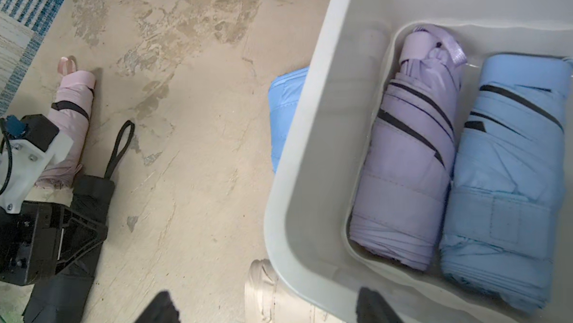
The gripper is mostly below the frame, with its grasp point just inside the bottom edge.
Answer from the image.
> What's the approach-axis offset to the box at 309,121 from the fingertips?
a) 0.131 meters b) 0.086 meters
b
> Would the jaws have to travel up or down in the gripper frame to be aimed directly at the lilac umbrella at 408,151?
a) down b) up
a
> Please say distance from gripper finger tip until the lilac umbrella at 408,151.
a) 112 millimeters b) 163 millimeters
b
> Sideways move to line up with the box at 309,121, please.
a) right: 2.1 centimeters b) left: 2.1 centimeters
a
